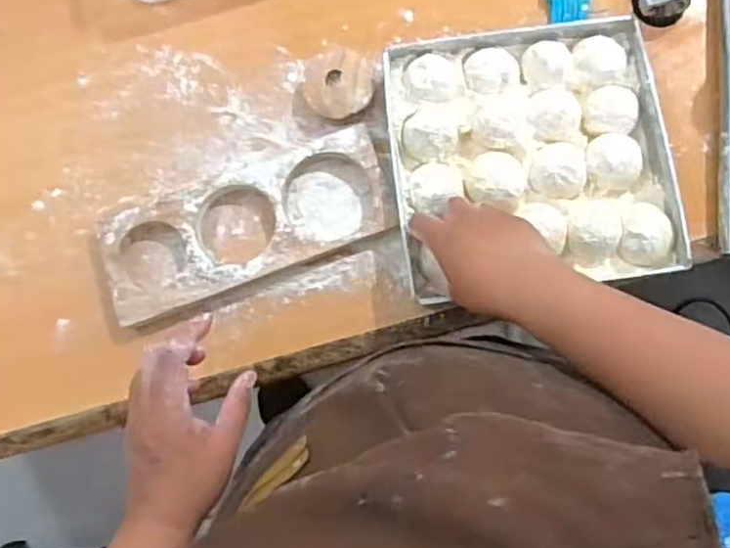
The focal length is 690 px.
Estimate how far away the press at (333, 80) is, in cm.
62.5
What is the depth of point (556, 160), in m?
0.572
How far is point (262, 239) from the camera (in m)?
0.583
